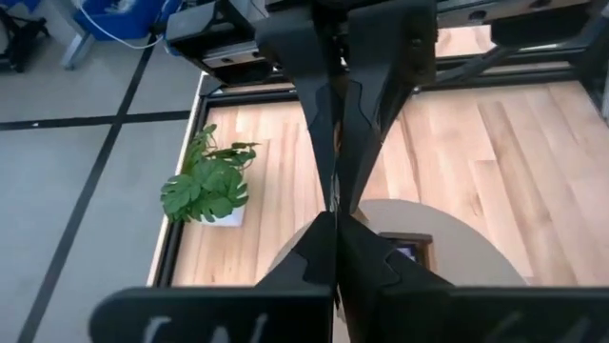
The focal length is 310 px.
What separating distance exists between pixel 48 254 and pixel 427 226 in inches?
69.41

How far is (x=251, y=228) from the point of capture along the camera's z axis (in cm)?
49.8

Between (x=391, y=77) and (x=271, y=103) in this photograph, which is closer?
(x=391, y=77)

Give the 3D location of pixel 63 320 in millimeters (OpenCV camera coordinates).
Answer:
(-1034, 620, 1292)

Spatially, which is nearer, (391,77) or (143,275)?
(391,77)

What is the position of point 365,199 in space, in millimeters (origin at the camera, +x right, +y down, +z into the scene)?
(96, 41, 502)

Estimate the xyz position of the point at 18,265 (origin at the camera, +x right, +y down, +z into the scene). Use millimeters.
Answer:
(-1367, 431, 1446)

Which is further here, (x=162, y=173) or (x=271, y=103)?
(x=162, y=173)

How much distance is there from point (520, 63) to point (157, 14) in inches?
98.24

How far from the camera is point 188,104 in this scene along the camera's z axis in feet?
6.193

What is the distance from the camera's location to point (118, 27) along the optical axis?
2169 mm

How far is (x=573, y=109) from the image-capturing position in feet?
1.792

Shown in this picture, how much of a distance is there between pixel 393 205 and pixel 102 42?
2729 mm

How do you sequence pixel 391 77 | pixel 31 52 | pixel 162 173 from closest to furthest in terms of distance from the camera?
1. pixel 391 77
2. pixel 162 173
3. pixel 31 52

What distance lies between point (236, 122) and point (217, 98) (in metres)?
0.071

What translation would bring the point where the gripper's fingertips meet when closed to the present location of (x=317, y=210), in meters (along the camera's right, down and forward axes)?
(0.007, 0.039, 0.392)

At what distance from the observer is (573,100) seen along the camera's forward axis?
0.556 metres

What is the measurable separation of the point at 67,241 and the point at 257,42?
1815 mm

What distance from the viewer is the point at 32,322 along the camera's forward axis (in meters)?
1.301

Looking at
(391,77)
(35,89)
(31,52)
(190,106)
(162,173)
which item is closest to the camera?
(391,77)

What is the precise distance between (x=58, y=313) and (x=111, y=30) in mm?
1891

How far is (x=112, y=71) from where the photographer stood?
7.022 feet

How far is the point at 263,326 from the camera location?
0.114 feet

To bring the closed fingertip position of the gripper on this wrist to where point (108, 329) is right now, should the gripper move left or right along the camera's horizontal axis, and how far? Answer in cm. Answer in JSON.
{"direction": "left", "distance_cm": 3.3}

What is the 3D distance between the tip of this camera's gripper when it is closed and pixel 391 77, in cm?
6.3

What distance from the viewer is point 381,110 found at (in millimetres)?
125

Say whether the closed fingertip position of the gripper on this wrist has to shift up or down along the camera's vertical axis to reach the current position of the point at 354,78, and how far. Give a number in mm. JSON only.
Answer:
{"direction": "up", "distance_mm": 57}
